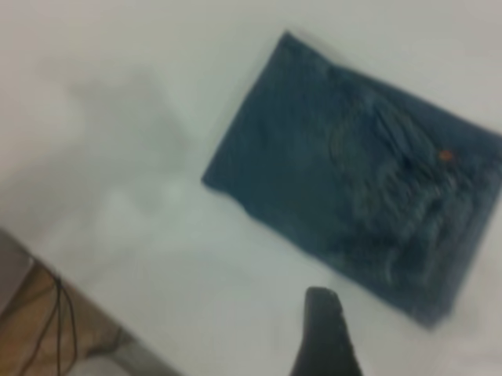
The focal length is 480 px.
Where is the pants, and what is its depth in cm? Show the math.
Position in the image: (353, 164)
Endpoints: (239, 108), (479, 240)
Apparent size = sqrt((479 - 239)^2 + (240 - 108)^2) = 274 px
True size ≈ 27.2 cm
Depth = focal length * true size / apparent size = 480 * 27.2 / 274 = 47.6 cm
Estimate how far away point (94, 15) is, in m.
0.580
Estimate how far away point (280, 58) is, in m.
0.512
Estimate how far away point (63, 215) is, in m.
0.549
